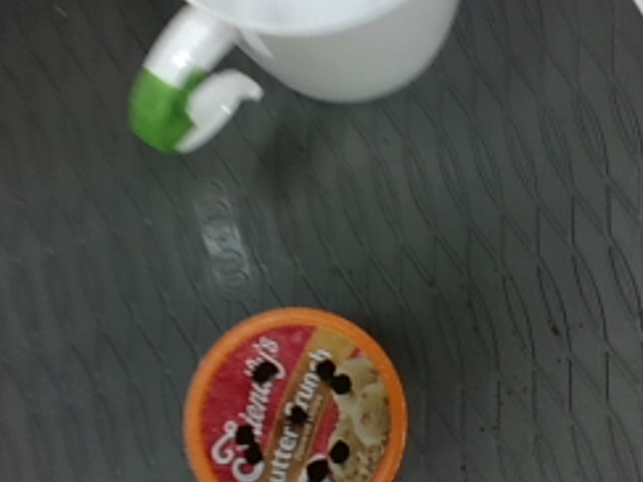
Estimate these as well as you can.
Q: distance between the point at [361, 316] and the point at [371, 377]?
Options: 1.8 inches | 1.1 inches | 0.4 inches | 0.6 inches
1.8 inches
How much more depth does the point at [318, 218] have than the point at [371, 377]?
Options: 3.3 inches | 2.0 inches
2.0 inches
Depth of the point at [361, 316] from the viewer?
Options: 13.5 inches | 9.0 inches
9.0 inches
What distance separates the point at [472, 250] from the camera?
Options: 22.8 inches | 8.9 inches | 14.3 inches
8.9 inches
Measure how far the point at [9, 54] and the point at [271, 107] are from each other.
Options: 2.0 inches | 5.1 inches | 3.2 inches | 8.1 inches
3.2 inches
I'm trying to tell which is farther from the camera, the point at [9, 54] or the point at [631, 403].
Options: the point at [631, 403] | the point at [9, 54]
the point at [9, 54]
